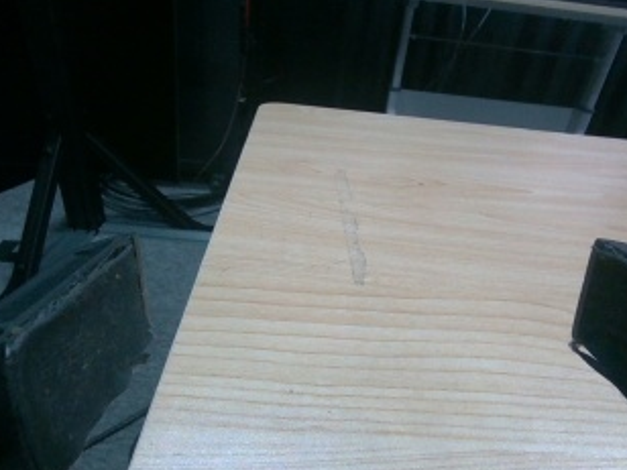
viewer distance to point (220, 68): 1.21 m.
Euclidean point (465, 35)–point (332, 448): 1.37 m.
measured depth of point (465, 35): 1.27 m.
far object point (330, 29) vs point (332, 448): Point (330, 29).
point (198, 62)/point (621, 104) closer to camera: Point (198, 62).
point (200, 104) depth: 1.25 m.
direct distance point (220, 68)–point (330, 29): 0.32 m.
